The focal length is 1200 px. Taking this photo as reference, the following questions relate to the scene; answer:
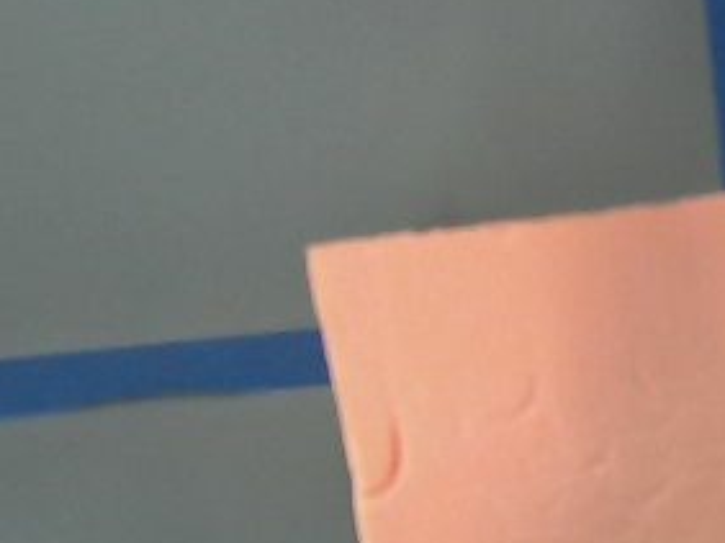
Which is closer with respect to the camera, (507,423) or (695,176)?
(507,423)

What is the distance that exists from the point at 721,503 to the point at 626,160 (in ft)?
0.332

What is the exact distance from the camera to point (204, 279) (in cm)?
20.8

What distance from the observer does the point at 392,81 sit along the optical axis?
0.691 feet

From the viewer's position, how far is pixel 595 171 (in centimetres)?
20.9

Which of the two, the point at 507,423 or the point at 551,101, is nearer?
the point at 507,423

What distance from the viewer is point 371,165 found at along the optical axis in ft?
0.686

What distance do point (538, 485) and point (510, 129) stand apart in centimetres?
10.2

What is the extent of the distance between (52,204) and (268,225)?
0.035 meters

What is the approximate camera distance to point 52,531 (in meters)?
0.204

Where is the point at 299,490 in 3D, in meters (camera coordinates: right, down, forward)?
(-0.011, 0.037, 0.204)

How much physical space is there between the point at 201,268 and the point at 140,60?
0.036m

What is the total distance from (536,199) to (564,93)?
0.063 ft

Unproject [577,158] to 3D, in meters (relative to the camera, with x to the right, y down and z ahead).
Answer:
(0.037, -0.020, 0.209)

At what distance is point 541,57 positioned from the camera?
0.691ft

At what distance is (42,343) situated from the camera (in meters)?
0.207

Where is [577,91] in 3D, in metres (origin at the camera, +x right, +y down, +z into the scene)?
(0.037, -0.031, 0.210)

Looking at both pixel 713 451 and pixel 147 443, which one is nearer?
pixel 713 451

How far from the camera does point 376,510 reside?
12.1 centimetres

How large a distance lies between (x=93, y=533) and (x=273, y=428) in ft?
0.111

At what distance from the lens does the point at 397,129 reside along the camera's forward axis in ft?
0.688
